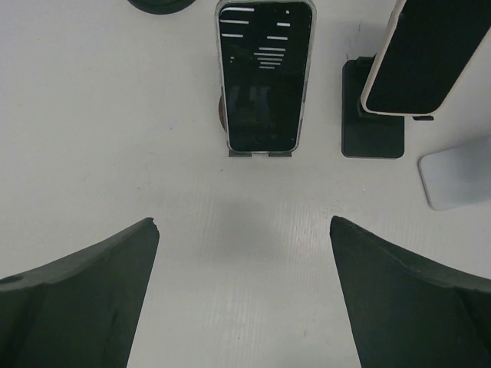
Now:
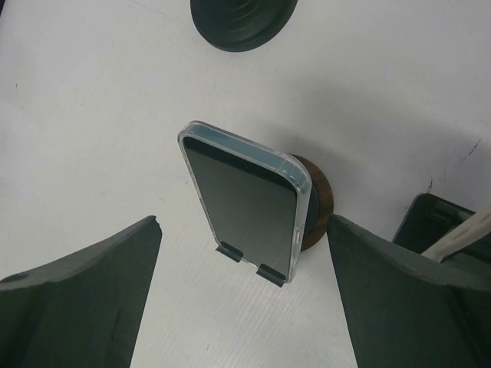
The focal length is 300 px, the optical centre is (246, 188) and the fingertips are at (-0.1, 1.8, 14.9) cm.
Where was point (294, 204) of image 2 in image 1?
[309, 32]
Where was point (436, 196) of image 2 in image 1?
[354, 58]
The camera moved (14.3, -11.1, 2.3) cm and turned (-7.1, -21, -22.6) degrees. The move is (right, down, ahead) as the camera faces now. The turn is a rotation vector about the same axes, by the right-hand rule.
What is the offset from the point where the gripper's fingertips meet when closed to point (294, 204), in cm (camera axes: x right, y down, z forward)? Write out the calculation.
In image 1: (309, 32)
Lens distortion: small
Without the rotation = (309, 32) rotated by (7.1, 21, 22.6) degrees = (536, 14)
Parallax in x = 536 − 294 = 242 px
Pixels from centre = 536 − 246 = 290 px
Depth = (focal length × move right − pixels from centre × move ahead) / parallax = (300 × 14.3 − 290 × 2.3) / 242 = (4290 − 667) / 242 = 3623 / 242 = 15.0 cm
Right of the camera = (x − centre x) × depth / focal length = (294 − 246) × 15.0 / 300 = 2.4 cm
Down from the camera = (y − centre y) × depth / focal length = (204 − 188) × 15.0 / 300 = 0.8 cm
Offset = (right, down, depth) − fingertips = (2.4, 0.8, 15.0) − (-0.1, 1.8, 14.9) = (2.5, -1.0, 0.1) cm
Is that point where the fingertips would close? maybe
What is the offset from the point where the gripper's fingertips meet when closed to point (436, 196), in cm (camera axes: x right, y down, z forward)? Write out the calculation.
In image 1: (354, 58)
Lens distortion: small
Without the rotation = (354, 58) rotated by (7.1, 21, 22.6) degrees = (589, 64)
Parallax in x = 589 − 436 = 153 px
Pixels from centre = 589 − 246 = 343 px
Depth = (focal length × move right − pixels from centre × move ahead) / parallax = (300 × 14.3 − 343 × 2.3) / 153 = (4290 − 788.9) / 153 = 3501.1 / 153 = 22.9 cm
Right of the camera ≈ 14.7 cm
Down from the camera ≈ 0.7 cm
Offset = (right, down, depth) − fingertips = (14.7, 0.7, 22.9) − (-0.1, 1.8, 14.9) = (14.8, -1.1, 8.0) cm
Is that point where the fingertips would close? no
